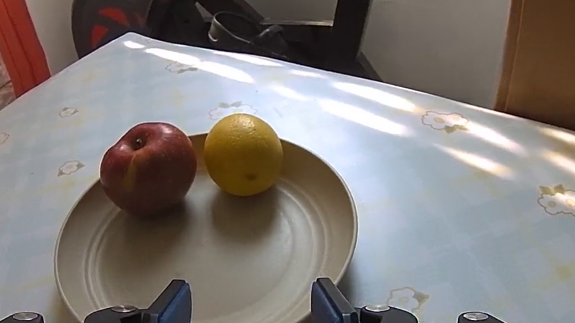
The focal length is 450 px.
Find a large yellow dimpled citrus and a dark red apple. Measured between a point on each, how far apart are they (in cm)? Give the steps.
Large yellow dimpled citrus: pixel (243, 149), depth: about 30.1 cm
Dark red apple: pixel (149, 170), depth: about 29.0 cm
Offset in the image plane: about 6.3 cm
Depth offset = 30.1 - 29.0 = 1.1 cm
Distance = sqrt(offset in the image plane^2 + depth offset^2) = sqrt(6.3^2 + 1.1^2) = 6.4 cm
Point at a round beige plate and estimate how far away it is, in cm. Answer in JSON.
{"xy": [249, 257], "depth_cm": 28.6}
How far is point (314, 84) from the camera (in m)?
0.463
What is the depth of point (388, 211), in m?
0.308
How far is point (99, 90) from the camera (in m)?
0.511
